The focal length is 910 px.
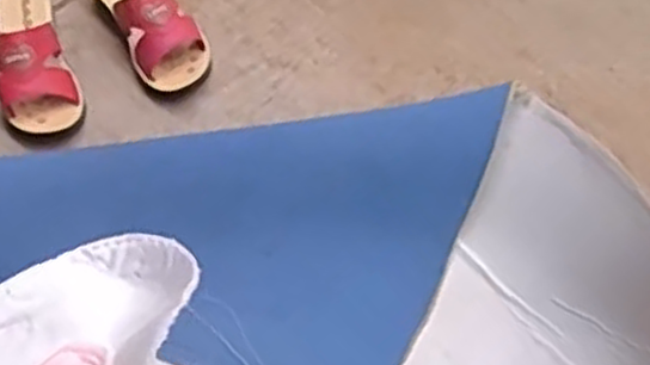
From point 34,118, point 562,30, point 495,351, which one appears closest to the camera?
point 495,351

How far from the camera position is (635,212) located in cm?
87.3

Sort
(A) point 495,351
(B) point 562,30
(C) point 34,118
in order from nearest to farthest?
(A) point 495,351
(C) point 34,118
(B) point 562,30

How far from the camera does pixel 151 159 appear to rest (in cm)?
90.2

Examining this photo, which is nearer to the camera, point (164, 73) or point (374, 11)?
point (164, 73)

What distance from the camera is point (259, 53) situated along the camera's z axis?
1.07 metres

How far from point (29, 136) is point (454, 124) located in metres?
0.47

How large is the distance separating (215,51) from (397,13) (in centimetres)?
24.0

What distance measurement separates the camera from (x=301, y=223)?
86.8 centimetres

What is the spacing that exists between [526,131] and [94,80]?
0.49 m

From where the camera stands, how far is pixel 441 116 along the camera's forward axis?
89.8cm

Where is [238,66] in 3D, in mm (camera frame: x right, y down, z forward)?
(-101, -136, 1048)

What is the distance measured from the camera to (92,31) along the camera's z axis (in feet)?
3.56

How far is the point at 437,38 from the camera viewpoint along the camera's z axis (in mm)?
1108

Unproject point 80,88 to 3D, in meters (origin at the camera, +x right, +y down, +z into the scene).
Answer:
(-0.275, -0.105, 1.009)

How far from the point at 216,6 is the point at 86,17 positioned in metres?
0.16

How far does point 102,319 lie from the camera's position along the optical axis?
0.54m

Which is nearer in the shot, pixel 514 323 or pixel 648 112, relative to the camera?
pixel 514 323

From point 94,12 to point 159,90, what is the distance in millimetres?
172

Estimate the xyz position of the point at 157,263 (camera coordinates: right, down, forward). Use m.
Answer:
(-0.099, 0.048, 0.535)

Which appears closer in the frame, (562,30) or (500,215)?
(500,215)

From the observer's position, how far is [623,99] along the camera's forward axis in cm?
106.4

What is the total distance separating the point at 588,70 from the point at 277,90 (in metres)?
0.38
